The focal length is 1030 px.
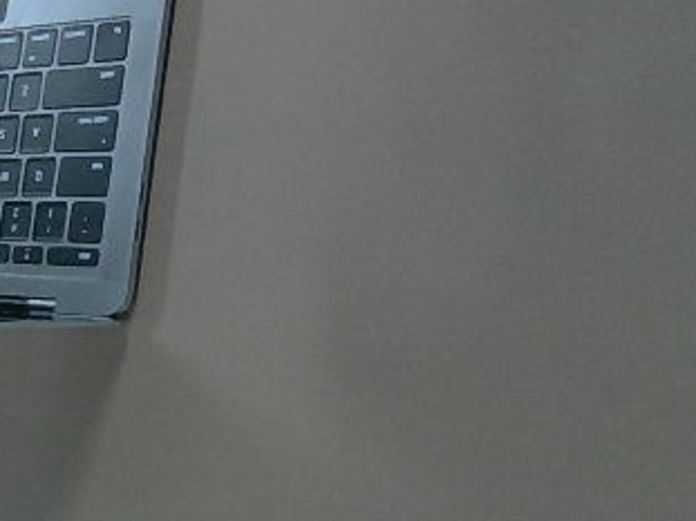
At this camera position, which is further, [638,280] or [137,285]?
[137,285]

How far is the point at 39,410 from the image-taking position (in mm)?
398

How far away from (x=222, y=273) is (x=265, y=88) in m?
0.070

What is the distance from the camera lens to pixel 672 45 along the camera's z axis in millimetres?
316

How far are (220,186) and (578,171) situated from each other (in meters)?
0.128

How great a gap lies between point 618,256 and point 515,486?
0.241ft

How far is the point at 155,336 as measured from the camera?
0.379 m

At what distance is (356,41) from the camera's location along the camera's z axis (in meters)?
0.363

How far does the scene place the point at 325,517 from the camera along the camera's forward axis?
33.8 cm

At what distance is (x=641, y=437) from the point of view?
30.1 centimetres

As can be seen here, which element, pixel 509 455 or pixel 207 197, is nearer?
pixel 509 455

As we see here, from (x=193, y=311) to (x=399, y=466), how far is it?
0.095 m

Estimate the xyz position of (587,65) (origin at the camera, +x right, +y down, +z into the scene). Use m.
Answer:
(0.072, -0.059, 0.326)

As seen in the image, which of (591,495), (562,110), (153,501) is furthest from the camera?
(153,501)

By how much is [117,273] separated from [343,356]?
0.314ft

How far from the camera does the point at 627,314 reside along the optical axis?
0.309 meters

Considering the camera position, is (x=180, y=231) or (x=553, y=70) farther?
(x=180, y=231)

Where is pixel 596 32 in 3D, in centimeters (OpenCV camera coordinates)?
(7.5, -7.0, 32.7)

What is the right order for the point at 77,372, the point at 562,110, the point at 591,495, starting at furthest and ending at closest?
the point at 77,372 > the point at 562,110 > the point at 591,495

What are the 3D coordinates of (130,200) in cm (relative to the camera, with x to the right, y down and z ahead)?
(-8.2, -2.3, 38.4)

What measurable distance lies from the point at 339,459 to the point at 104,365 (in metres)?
0.104

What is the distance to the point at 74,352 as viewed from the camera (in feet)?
1.297

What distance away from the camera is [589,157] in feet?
1.053
